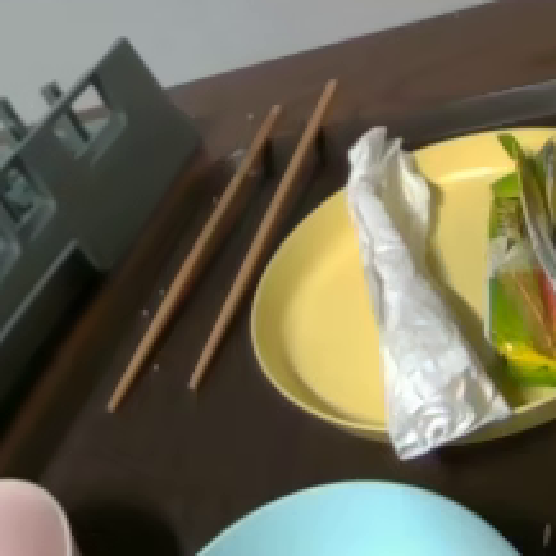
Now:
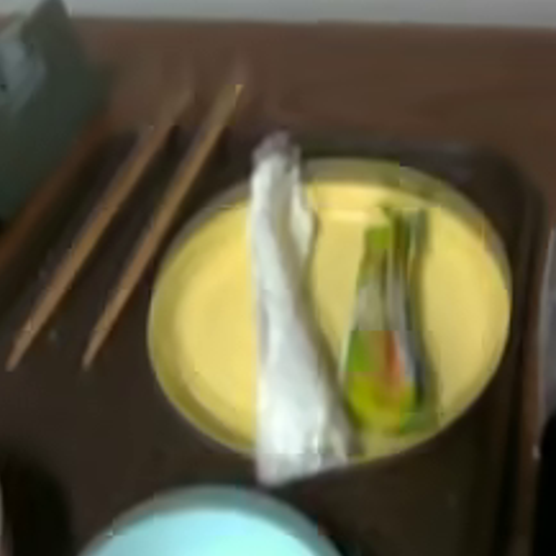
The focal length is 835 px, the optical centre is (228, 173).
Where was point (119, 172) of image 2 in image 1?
[215, 202]
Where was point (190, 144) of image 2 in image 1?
[288, 162]
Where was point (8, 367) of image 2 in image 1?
[109, 408]
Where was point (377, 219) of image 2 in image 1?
[503, 167]
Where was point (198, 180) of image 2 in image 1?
[295, 186]
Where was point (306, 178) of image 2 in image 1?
[413, 151]
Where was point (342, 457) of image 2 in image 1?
[500, 409]
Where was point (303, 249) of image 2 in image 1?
[420, 215]
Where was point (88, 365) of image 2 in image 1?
[194, 385]
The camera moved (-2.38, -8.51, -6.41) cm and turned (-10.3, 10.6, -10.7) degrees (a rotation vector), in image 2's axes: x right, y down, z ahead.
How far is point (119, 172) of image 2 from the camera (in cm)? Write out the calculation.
Match in image 1: (215, 202)
Lens distortion: small
Corrected for the turn = (215, 202) rotated by (10.3, -10.6, 10.7) degrees = (67, 33)
Parallax in y = 33 - 172 = -139 px
Pixels from centre = 33 - 173 = -140 px
Depth = (focal length × move down - pixels from centre × move ahead) / parallax = (835 × (-8.51) - (-140) × (-6.41)) / (-139) = (-7105.85 - 897.4) / (-139) = -8003.25 / (-139) = 57.6 cm
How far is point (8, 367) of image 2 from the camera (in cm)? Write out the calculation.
Match in image 1: (109, 408)
Lens distortion: small
Corrected for the turn = (109, 408) rotated by (10.3, -10.6, 10.7) degrees = (-77, 219)
Parallax in y = 219 - 367 = -148 px
Pixels from centre = 219 - 173 = 46 px
Depth = (focal length × move down - pixels from centre × move ahead) / parallax = (835 × (-8.51) - 46 × (-6.41)) / (-148) = (-7105.85 - (-294.86)) / (-148) = -6810.99 / (-148) = 46.0 cm
